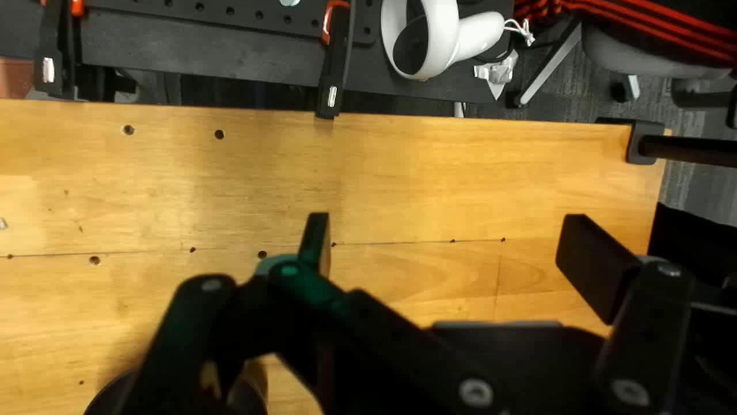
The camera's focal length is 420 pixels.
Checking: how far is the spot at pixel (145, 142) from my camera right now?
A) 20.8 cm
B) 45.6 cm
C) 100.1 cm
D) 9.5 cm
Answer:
B
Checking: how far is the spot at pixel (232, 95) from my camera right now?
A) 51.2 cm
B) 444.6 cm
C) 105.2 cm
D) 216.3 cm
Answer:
C
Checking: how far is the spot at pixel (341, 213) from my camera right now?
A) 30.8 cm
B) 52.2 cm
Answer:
B
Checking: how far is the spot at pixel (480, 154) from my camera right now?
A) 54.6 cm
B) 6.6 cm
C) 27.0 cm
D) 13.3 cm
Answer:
A
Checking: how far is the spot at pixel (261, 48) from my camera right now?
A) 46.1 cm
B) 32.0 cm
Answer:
A
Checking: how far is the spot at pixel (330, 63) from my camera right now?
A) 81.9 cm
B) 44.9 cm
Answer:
B
